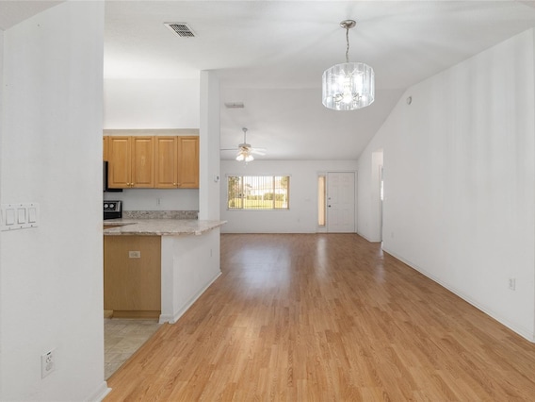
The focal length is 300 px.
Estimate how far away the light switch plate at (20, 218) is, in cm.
123.1
